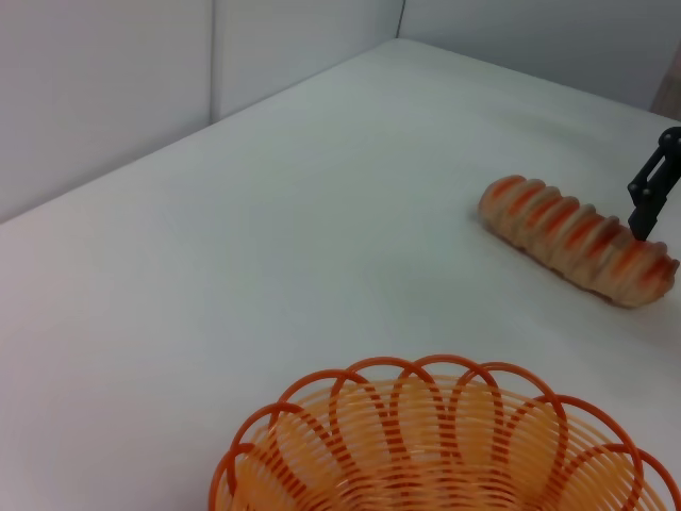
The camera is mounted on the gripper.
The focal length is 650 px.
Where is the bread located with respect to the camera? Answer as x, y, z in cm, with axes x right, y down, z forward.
(16.4, -0.7, 42.1)

